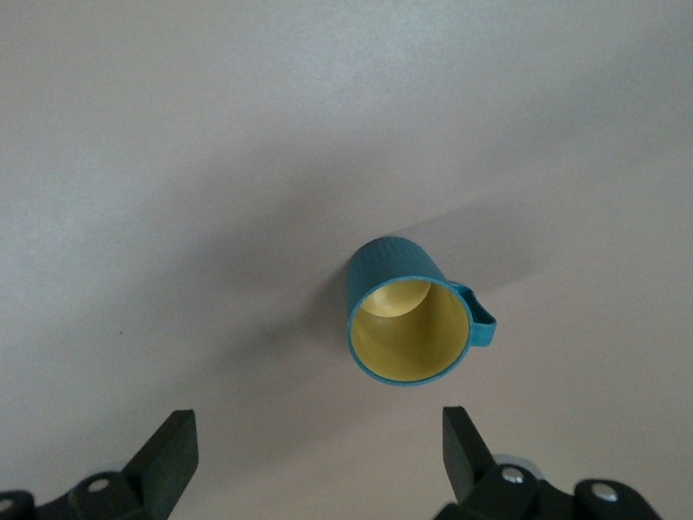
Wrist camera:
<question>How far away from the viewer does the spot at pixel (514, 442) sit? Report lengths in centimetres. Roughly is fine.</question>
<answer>Approx. 44 centimetres.</answer>
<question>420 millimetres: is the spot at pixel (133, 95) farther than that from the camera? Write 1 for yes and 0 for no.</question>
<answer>0</answer>
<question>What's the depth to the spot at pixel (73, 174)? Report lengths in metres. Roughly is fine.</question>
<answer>Approx. 0.32 metres.</answer>
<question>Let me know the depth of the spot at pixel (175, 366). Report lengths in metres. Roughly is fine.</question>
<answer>Approx. 0.39 metres.</answer>
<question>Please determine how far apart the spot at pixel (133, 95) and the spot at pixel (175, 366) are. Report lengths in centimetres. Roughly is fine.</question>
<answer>Approx. 23 centimetres.</answer>
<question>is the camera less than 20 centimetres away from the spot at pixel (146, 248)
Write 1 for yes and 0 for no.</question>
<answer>0</answer>
